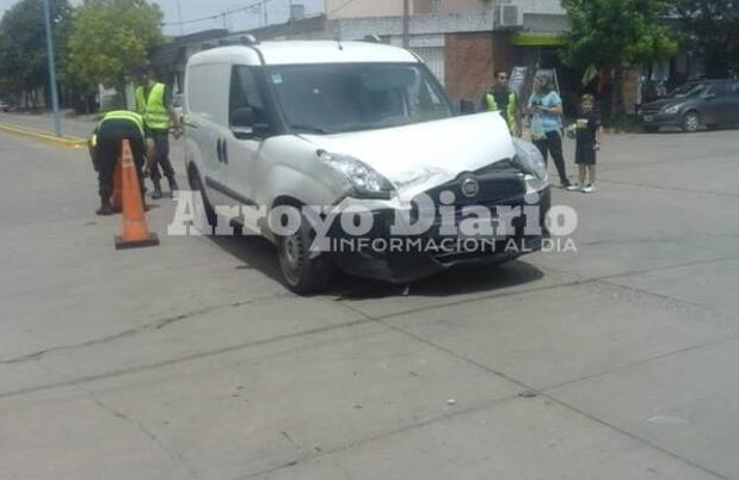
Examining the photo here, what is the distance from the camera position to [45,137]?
29359 millimetres

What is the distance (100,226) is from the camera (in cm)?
1100

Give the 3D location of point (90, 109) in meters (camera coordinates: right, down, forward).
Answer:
(-20.61, -9.64, 63.31)

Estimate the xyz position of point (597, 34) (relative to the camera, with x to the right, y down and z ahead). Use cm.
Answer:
(669, -604, 2507)

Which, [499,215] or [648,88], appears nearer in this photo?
[499,215]

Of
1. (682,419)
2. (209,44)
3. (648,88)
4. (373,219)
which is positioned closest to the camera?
(682,419)

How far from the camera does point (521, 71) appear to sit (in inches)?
1068

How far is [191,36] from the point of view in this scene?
47.5m

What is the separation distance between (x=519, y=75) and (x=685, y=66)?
9698 millimetres

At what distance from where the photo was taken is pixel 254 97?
307 inches

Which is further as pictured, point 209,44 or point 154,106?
point 154,106

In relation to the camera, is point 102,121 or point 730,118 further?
point 730,118

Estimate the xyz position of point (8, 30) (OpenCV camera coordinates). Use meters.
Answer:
(-28.56, -16.60, 67.87)

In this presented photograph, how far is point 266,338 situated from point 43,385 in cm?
150

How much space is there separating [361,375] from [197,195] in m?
6.42

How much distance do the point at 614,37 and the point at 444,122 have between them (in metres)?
19.7

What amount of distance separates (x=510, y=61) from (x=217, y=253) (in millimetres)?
21690

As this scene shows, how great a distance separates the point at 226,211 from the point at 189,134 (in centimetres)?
176

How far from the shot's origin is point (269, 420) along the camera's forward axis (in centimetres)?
469

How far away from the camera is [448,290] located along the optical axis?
709 centimetres

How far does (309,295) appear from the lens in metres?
7.16

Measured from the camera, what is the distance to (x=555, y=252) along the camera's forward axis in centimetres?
844

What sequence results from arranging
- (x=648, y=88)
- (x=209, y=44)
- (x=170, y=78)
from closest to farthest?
(x=209, y=44)
(x=648, y=88)
(x=170, y=78)
